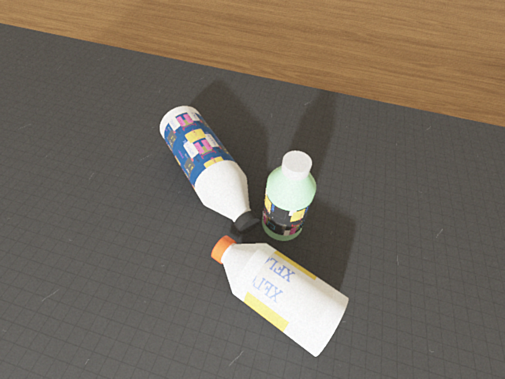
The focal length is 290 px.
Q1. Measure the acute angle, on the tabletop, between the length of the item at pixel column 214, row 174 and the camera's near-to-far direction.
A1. 35°.

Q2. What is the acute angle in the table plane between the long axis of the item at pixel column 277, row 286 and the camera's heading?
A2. 58°.

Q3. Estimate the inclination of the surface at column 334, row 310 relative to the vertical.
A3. 85°.

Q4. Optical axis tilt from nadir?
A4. 36°.

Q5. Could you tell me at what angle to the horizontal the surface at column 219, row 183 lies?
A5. 32°.

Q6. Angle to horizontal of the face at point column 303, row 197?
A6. 60°.

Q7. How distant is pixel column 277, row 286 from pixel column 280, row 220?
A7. 0.085 m.

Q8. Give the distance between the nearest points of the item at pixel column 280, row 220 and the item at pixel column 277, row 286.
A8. 0.031 m.

